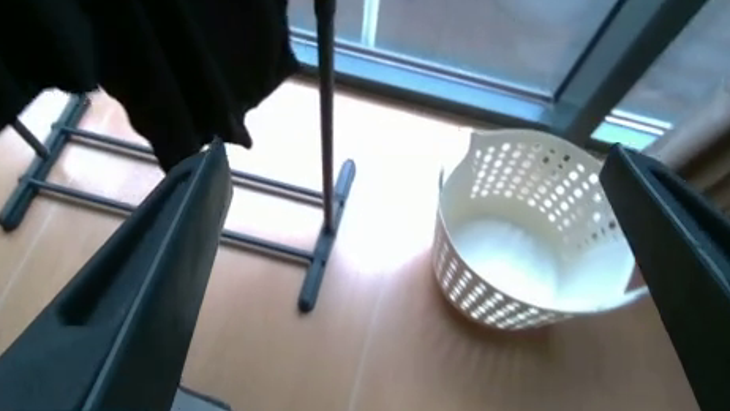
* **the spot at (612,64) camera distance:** 3.5 feet
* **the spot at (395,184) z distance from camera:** 4.3 feet
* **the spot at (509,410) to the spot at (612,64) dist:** 2.6 feet
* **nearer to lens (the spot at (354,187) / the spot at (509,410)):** The spot at (509,410)
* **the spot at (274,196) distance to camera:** 4.1 feet
